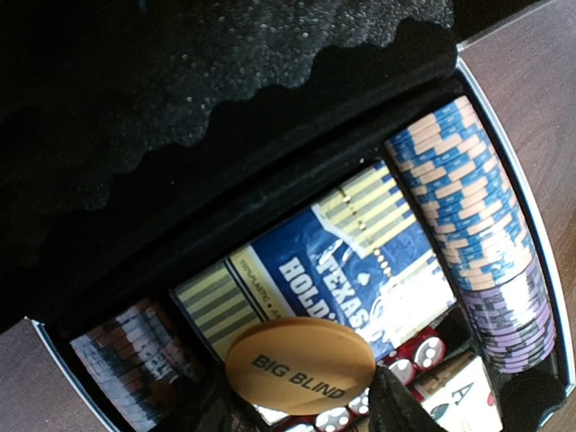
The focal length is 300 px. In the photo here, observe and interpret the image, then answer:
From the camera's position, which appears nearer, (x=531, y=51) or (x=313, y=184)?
(x=313, y=184)

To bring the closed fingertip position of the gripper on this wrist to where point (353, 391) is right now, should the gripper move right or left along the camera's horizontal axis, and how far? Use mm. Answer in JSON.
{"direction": "right", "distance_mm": 18}

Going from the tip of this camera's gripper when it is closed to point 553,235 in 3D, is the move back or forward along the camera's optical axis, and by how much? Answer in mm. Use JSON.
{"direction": "forward", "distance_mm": 54}

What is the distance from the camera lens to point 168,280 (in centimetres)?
9.2

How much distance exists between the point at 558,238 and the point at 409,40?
0.164m

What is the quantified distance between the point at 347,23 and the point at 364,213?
0.062 meters

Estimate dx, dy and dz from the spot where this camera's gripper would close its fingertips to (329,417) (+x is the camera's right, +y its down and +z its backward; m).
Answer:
(0.013, 0.027, -0.015)

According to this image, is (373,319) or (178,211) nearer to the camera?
(178,211)

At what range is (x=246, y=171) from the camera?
0.086 metres

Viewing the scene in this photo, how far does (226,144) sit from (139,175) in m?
0.026

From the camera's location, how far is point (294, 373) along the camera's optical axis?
0.083m

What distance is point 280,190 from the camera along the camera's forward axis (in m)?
0.087

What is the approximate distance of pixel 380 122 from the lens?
91mm

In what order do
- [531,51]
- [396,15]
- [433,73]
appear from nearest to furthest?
[396,15] < [433,73] < [531,51]

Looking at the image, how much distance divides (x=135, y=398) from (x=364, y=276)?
3.48 inches

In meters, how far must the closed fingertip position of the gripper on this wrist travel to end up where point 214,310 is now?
0.038

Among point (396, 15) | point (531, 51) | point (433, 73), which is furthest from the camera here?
point (531, 51)

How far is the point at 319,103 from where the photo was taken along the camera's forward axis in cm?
8.6

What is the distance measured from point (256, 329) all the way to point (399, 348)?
0.225ft

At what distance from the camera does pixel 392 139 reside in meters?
0.102

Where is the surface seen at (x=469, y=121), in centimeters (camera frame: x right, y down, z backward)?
(6.0, -3.6, -8.9)

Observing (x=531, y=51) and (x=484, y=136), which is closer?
(x=484, y=136)

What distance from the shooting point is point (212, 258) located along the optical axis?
10.1 cm

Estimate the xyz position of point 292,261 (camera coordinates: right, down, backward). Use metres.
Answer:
(-0.001, 0.012, -0.101)

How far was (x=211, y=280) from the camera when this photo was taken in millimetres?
98

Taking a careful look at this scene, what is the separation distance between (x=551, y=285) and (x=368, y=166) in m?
0.113

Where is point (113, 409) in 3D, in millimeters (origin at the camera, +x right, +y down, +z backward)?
(-69, 70, -86)
